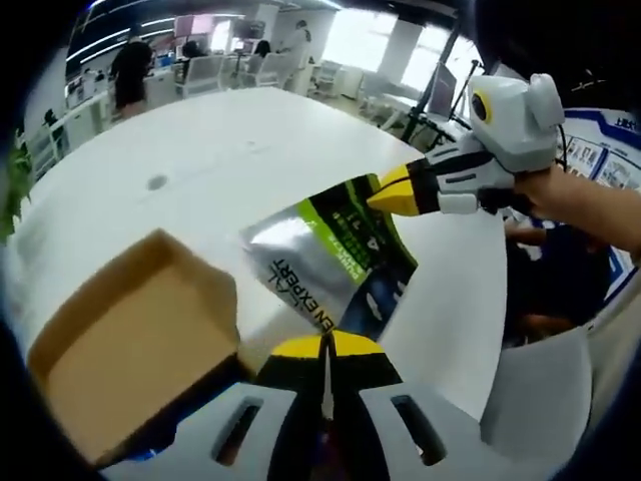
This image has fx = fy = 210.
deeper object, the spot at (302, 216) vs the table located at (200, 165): the table located at (200, 165)
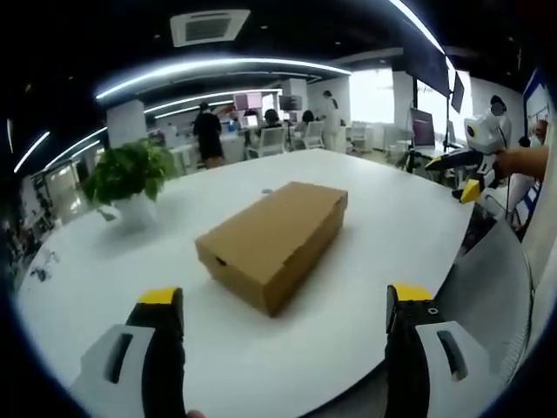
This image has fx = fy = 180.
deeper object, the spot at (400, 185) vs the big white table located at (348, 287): the spot at (400, 185)
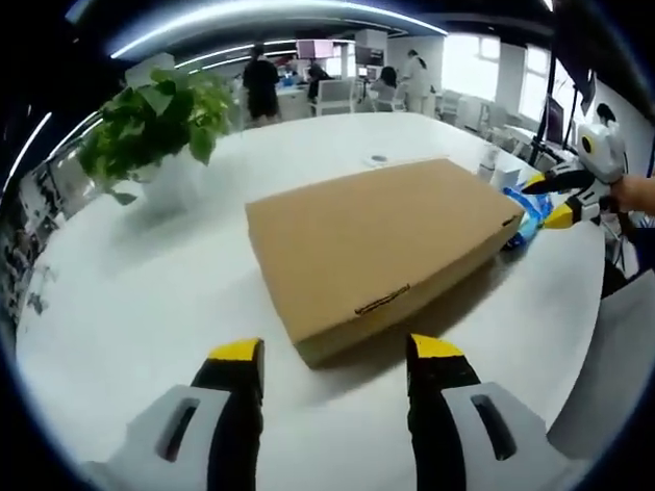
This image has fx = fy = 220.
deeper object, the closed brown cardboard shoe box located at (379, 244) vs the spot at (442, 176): the spot at (442, 176)
